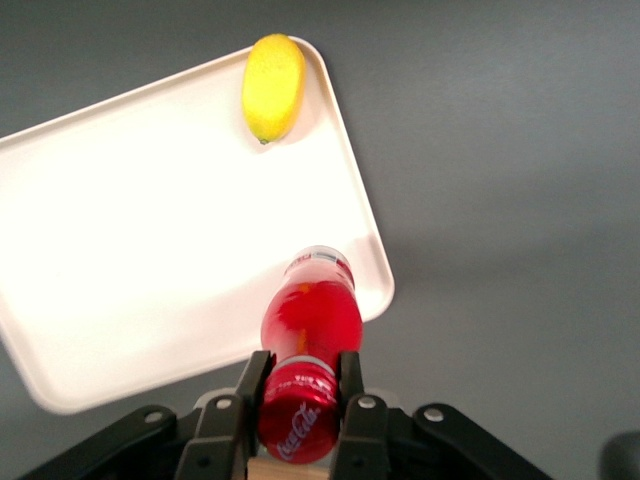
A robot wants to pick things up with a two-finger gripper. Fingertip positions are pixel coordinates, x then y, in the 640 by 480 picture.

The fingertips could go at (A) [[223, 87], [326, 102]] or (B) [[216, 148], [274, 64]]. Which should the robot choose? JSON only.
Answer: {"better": "A", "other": "finger_hits_object"}

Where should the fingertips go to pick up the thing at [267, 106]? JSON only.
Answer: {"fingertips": [[234, 88], [315, 102]]}

